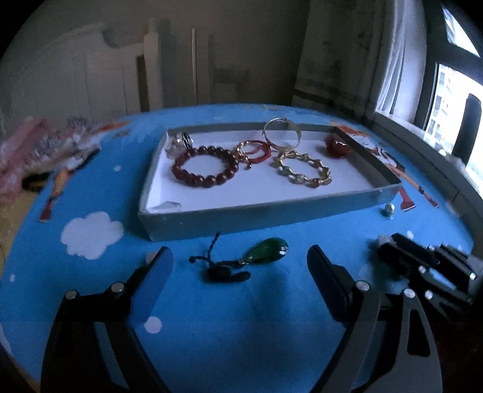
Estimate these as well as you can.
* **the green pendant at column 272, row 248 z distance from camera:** 136 millimeters.
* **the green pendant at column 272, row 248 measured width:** 17 millimeters.
